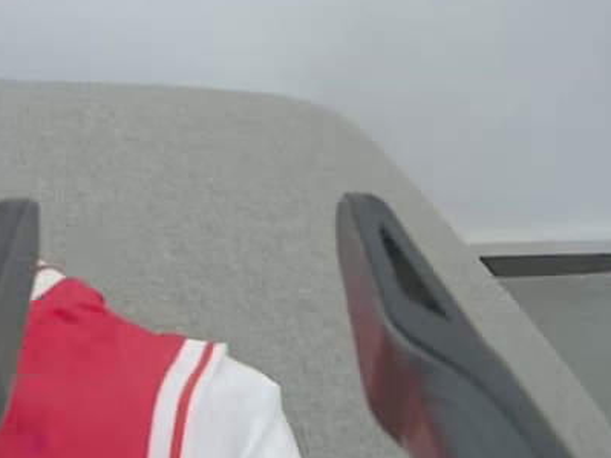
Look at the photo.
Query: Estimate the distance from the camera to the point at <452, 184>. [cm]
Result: The range from the camera to the point at <452, 184> is 91.4 cm.
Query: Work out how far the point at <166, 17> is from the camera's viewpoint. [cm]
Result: Measured from the camera, the point at <166, 17> is 66.9 cm away.
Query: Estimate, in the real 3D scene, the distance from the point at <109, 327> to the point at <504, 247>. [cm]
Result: The straight-line distance between the point at <109, 327> and the point at <504, 247> is 79.3 cm.
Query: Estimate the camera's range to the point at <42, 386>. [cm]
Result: The distance between the lens and the point at <42, 386> is 25.2 cm.
